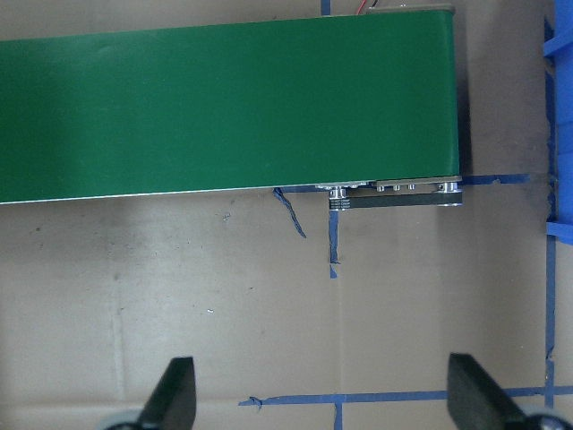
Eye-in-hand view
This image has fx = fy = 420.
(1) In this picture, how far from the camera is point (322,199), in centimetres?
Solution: 45.7 cm
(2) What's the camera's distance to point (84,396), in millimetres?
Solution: 477 mm
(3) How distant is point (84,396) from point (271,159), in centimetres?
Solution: 35.2 cm
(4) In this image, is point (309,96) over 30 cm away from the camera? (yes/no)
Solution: yes
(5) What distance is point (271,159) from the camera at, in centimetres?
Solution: 38.5 cm
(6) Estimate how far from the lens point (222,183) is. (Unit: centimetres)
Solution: 38.5 cm
